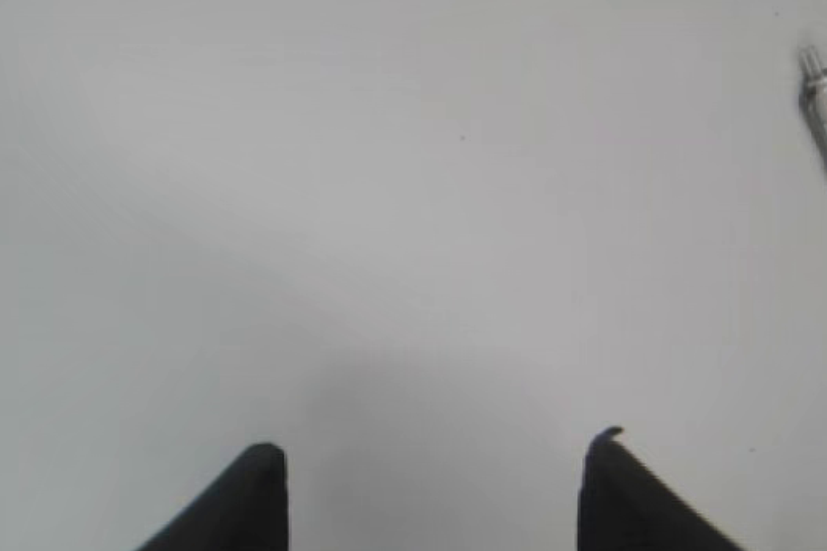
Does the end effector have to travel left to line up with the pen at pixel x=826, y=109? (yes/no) No
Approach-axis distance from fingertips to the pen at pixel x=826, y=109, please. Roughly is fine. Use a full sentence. The approach-axis offset between the TCP and the pen at pixel x=826, y=109 is 22 centimetres.
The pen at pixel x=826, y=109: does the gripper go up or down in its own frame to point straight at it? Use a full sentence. In gripper coordinates, pointing straight at the pen at pixel x=826, y=109 requires the gripper to move up.
